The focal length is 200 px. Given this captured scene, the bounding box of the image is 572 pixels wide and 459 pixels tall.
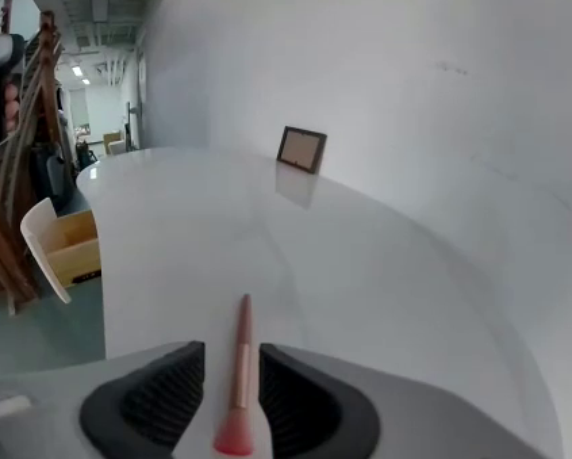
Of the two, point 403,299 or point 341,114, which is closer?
point 403,299

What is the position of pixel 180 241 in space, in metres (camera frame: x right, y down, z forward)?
(-0.130, 0.014, 0.231)

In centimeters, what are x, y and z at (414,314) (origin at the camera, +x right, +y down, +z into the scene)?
(14.7, 9.0, 21.2)

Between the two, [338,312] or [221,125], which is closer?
[338,312]

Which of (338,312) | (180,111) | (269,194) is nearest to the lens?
(338,312)

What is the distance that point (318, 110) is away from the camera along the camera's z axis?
566mm

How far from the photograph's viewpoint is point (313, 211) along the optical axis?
379 mm

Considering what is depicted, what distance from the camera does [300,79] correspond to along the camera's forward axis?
573 millimetres

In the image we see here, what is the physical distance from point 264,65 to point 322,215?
25.79 inches

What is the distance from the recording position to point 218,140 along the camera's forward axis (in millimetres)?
1010

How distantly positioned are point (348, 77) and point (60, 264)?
0.851 metres

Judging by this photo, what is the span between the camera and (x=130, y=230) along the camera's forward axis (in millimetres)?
225

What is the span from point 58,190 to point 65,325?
171.2 cm

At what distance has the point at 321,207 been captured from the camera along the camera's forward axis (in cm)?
40.0

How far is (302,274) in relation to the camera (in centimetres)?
23.1

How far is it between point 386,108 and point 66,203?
9.361 feet

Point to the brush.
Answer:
(241,364)

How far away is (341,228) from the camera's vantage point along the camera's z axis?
0.346 meters
